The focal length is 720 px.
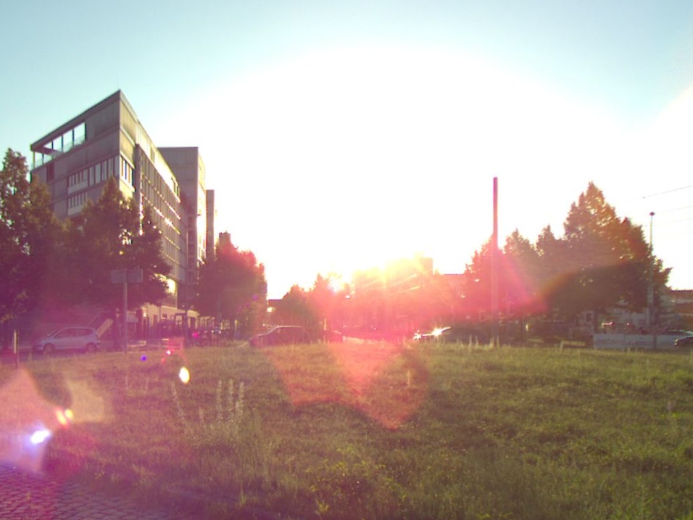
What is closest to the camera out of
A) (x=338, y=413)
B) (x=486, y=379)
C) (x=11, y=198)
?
(x=338, y=413)

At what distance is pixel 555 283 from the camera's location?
74.7 meters

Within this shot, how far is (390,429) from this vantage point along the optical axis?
8.08m

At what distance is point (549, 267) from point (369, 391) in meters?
65.3

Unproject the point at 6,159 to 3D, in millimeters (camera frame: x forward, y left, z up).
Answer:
(47163, 23303, 6899)

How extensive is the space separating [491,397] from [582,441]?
3.86 metres

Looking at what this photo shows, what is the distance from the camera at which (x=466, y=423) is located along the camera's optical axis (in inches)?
335

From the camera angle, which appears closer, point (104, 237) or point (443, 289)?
point (104, 237)

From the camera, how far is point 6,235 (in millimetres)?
43247

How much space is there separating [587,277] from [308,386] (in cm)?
6115

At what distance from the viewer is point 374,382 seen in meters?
13.0

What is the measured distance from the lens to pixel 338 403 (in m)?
10.0

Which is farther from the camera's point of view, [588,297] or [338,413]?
[588,297]

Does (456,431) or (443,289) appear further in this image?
(443,289)

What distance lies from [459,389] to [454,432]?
388 cm

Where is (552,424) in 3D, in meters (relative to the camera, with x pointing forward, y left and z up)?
(8.27, -2.19, -1.74)

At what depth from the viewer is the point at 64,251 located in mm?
50496

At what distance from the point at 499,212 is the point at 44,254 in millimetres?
27119

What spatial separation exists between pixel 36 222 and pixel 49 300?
6463 millimetres

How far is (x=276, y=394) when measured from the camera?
10.8m

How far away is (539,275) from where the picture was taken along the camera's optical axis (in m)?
74.6

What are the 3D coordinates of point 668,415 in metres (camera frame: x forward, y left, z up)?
(9.16, -3.68, -1.79)

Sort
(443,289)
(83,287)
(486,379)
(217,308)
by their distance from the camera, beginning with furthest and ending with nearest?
(443,289)
(217,308)
(83,287)
(486,379)
